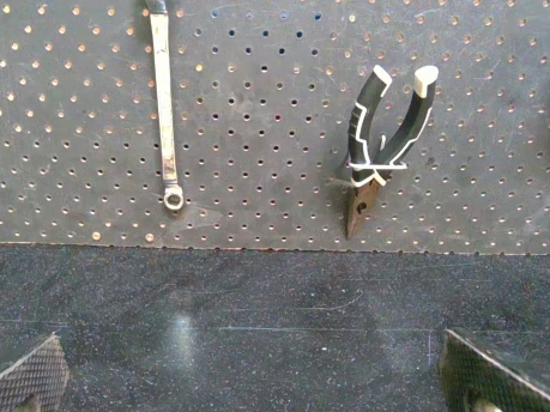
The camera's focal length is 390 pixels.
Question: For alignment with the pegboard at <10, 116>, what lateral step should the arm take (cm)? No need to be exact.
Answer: left by 21

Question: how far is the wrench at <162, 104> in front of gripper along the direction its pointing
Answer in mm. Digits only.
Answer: 248

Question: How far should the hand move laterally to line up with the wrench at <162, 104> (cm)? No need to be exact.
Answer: left by 8

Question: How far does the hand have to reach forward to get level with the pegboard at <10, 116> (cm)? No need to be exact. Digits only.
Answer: 24

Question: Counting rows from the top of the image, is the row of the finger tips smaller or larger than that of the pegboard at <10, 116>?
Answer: larger

